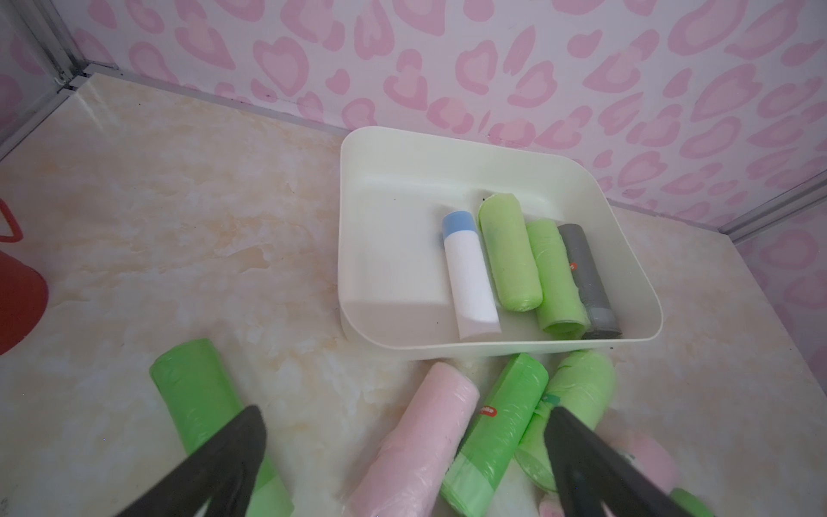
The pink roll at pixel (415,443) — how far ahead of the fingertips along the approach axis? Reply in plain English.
Along the tool axis, the pink roll at pixel (415,443) sits beyond the tool tip by 8 cm.

